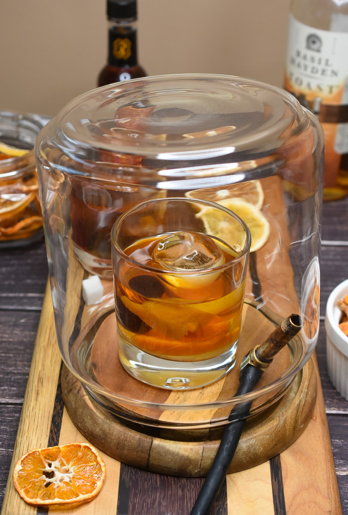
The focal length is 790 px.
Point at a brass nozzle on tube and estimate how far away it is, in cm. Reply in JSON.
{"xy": [273, 343], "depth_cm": 47.1}
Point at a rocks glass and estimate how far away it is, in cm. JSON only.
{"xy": [179, 291], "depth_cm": 46.8}
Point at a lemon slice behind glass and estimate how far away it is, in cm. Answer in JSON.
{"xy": [232, 192], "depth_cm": 63.9}
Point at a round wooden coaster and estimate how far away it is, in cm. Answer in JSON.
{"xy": [193, 453], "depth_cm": 46.1}
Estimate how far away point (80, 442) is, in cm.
48.3
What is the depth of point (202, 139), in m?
0.448
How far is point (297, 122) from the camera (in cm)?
48.4
